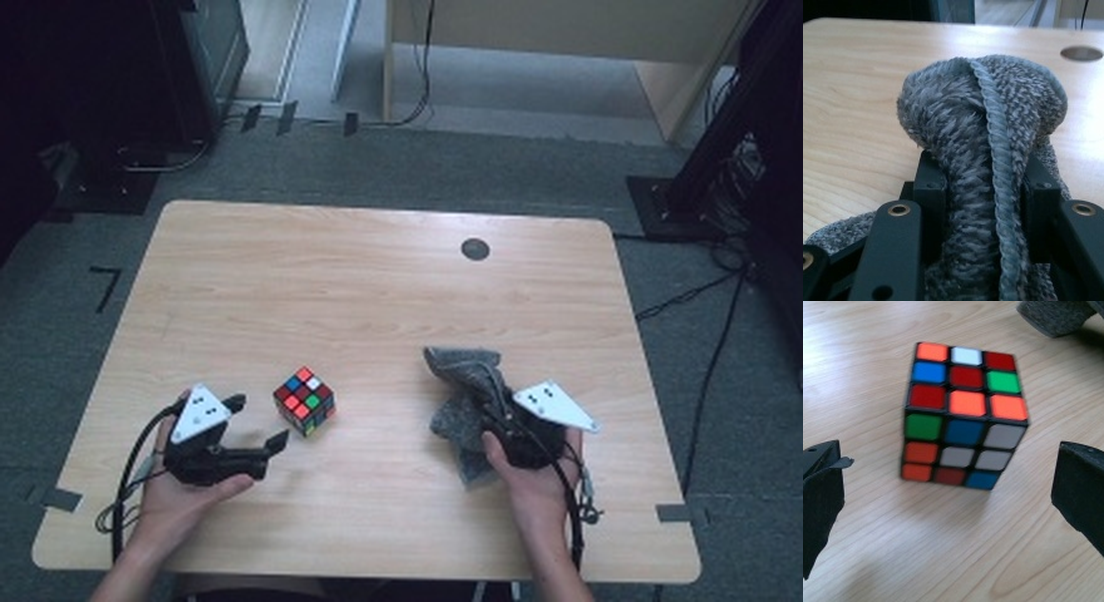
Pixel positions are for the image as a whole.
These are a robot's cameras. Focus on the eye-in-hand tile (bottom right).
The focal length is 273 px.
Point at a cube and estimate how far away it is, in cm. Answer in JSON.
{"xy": [962, 414], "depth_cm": 11.8}
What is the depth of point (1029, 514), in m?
0.155
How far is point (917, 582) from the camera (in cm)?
12.8
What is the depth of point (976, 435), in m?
0.125
